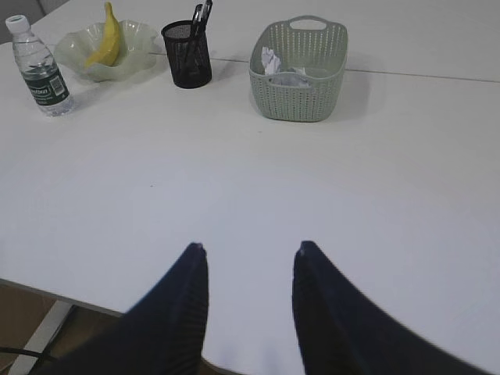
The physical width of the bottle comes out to 5.8 cm.
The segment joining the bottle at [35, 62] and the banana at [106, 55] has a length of 18.7 cm.
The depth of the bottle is 65.1 cm.
